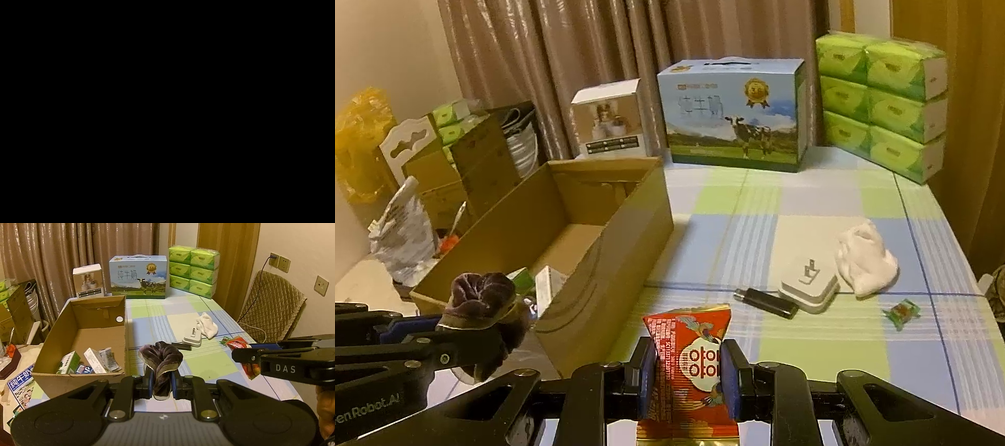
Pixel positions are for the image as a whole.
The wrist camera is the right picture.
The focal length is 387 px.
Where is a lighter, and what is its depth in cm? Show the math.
Location: (766, 303)
Opposite edges: (735, 290), (796, 312)
Size in the image = √((796 − 735)² + (312 − 290)²) = 65 px
Real size ≈ 8.4 cm
Depth = focal length × real size / size in the image = 387 × 8.4 / 65 = 50.0 cm
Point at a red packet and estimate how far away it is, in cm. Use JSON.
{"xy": [688, 373], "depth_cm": 13.7}
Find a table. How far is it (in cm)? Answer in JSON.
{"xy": [817, 353], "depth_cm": 40.4}
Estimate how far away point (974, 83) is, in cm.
61.0
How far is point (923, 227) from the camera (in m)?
0.541
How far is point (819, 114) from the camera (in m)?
0.814
